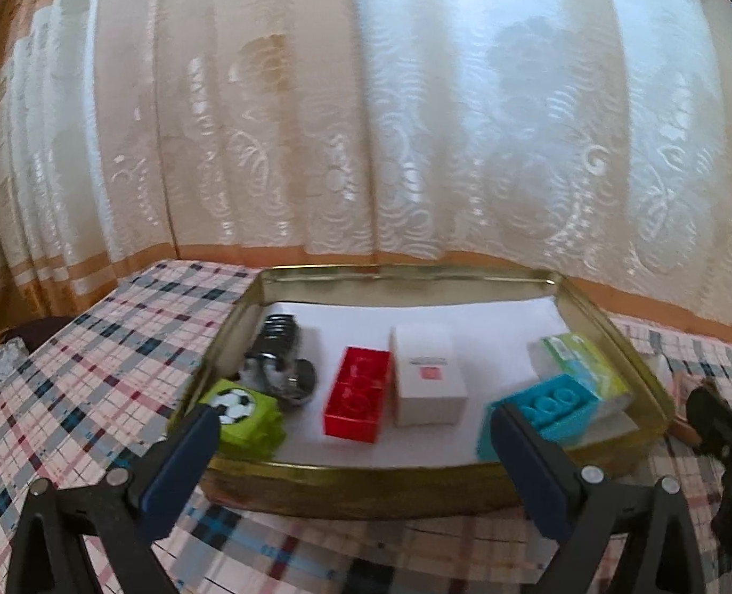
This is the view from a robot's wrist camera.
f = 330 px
Between pixel (243,270) and pixel (558,468), the one that comes first in depth is pixel (558,468).
The z-distance from the camera to pixel (197,286) is 373 millimeters.
Of pixel (372,501) and pixel (430,82), the one with the larger depth is pixel (430,82).
The depth of pixel (212,390) is 161 millimeters.
The vector from pixel (372,501) to pixel (212,390) has a length of 104 millimeters.
Looking through the camera, pixel (403,195) is about 309 millimeters away.
The Euclidean distance from pixel (430,82) to pixel (243,270) measures 316 millimeters.
